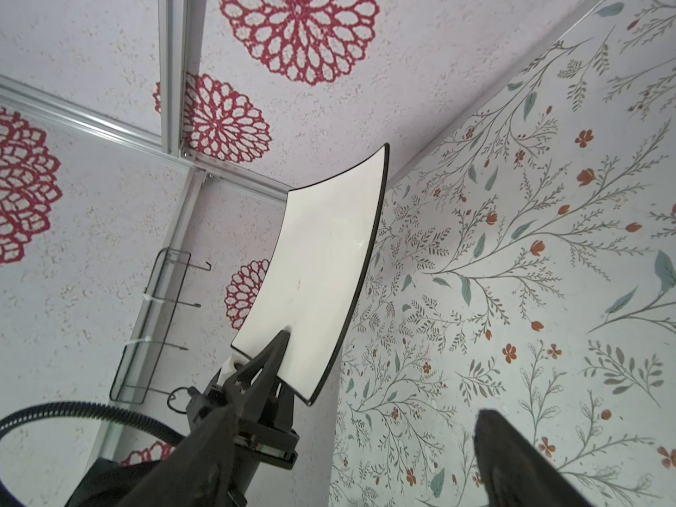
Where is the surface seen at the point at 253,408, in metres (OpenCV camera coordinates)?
(-0.075, 0.130, 0.285)

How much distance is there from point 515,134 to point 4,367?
77.6 cm

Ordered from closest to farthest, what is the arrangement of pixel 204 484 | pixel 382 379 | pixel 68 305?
pixel 204 484 < pixel 382 379 < pixel 68 305

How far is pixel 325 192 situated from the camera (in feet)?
1.183

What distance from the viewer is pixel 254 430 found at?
281 millimetres

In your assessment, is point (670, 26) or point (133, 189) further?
point (133, 189)

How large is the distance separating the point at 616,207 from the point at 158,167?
0.750 meters

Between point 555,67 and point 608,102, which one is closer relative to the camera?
point 608,102

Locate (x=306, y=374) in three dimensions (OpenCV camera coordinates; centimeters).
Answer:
(-2.6, 9.9, 27.4)

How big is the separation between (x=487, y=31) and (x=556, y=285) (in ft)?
1.073

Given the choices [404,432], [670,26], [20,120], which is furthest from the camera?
[20,120]

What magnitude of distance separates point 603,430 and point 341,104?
51.6cm

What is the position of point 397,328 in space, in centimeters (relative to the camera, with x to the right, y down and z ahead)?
(9.6, 11.3, 49.6)

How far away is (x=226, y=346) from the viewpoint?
0.627 meters

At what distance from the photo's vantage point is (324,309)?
29.0 cm

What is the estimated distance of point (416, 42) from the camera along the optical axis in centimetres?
42.7

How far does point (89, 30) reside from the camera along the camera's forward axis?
18.68 inches

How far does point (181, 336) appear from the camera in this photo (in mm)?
597

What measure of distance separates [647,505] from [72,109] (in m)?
0.906

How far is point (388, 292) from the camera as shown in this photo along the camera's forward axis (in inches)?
21.41

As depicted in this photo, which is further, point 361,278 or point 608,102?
point 608,102

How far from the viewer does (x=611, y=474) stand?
0.214 meters

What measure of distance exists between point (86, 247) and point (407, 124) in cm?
60.2
